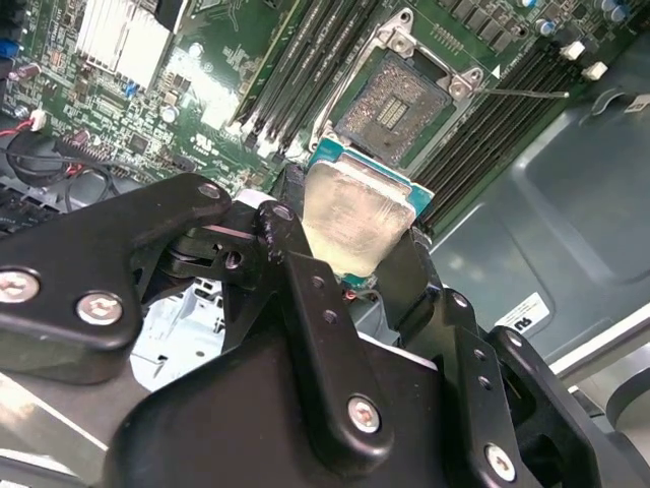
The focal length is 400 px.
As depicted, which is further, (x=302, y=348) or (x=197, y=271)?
(x=197, y=271)

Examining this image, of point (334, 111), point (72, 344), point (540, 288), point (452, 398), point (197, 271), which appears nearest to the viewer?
point (72, 344)

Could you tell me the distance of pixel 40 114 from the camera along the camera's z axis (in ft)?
0.86

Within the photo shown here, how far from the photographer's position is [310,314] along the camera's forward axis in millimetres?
76

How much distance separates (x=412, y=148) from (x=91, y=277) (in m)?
0.24

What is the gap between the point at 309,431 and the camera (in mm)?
62

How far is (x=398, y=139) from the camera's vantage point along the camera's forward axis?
0.27 m

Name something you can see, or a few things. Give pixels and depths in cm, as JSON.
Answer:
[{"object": "cpu", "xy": [356, 216], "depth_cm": 14.5}]

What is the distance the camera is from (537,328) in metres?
0.20

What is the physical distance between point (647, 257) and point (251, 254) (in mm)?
174

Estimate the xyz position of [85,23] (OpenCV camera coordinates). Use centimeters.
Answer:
(-13.4, -12.3, 22.5)

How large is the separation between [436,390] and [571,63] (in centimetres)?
23.2

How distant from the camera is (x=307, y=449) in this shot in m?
0.06

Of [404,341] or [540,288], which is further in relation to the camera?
[540,288]

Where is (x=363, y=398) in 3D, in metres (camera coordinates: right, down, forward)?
(0.006, 0.025, 0.065)

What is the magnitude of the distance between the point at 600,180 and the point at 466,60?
0.10 m

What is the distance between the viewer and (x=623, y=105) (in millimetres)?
224

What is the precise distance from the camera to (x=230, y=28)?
0.766ft
